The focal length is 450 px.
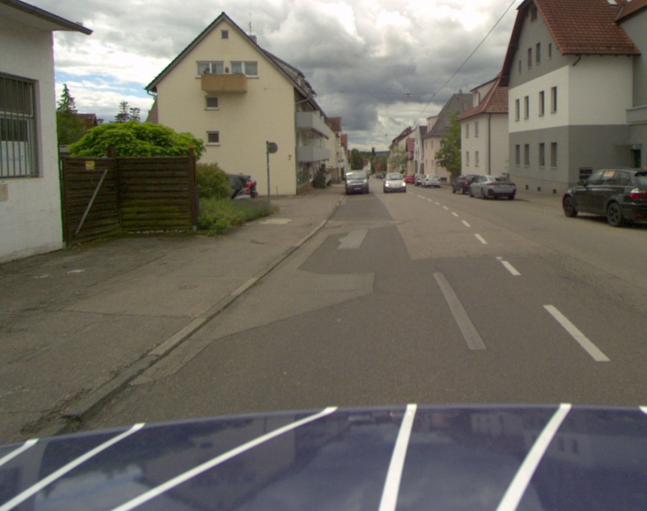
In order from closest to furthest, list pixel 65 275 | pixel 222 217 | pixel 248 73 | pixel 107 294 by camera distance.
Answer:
pixel 107 294
pixel 65 275
pixel 222 217
pixel 248 73

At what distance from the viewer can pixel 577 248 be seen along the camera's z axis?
853 cm

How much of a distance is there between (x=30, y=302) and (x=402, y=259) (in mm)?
5650

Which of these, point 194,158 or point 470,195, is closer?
point 194,158

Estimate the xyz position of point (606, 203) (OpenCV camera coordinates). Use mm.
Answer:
(7974, -1360, 11436)

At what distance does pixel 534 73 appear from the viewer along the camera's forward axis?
84.5 ft

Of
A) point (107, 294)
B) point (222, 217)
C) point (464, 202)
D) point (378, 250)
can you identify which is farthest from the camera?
point (464, 202)

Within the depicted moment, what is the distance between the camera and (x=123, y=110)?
57.8 feet

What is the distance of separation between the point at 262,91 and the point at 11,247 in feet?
94.1

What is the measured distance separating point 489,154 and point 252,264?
114 feet

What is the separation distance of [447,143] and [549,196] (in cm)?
3061

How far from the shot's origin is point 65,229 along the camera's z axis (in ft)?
33.7

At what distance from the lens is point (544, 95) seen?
2500cm

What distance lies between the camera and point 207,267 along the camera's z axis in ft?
29.4

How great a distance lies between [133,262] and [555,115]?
76.0 ft

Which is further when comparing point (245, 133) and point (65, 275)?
point (245, 133)

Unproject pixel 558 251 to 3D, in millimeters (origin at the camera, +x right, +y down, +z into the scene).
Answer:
(4691, -31, 8387)

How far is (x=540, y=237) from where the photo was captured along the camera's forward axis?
10.2m

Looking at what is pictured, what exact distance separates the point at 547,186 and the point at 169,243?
22.3 metres

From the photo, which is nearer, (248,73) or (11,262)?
(11,262)

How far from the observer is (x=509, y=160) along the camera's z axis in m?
38.4

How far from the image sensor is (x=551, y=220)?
44.0 ft

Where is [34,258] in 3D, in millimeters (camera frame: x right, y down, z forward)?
(-5032, -71, 9590)
